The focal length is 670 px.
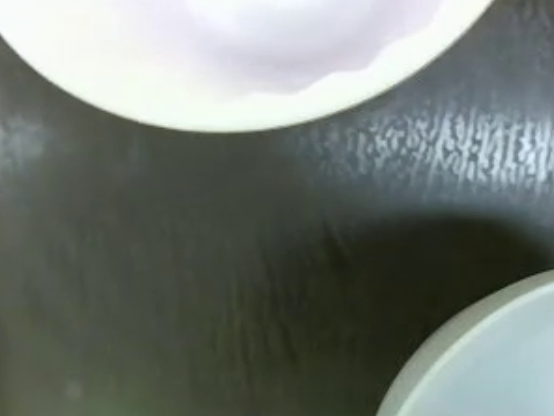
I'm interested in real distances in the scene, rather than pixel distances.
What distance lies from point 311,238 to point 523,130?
0.076 meters

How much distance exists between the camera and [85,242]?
22.3cm

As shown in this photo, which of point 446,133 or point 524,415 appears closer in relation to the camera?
point 524,415

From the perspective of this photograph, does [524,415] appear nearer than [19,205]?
Yes

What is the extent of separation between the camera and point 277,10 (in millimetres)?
199

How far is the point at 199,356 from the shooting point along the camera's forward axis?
0.226m

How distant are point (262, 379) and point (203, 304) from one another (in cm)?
3.3

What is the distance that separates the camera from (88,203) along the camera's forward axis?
22.0 cm

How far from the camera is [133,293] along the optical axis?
0.224m

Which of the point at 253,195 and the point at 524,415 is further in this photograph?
the point at 253,195

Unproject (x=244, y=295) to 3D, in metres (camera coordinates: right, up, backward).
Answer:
(-0.011, -0.028, -0.221)

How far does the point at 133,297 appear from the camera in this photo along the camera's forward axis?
224 mm

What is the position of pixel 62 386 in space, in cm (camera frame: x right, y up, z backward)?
(-8.0, -6.4, -23.4)

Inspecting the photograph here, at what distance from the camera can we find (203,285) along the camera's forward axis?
22.1 centimetres

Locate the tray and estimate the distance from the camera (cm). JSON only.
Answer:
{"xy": [334, 270], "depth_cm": 21.6}

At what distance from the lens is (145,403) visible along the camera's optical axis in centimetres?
23.2

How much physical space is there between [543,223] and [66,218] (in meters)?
0.158

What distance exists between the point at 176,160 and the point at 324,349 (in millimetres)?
79
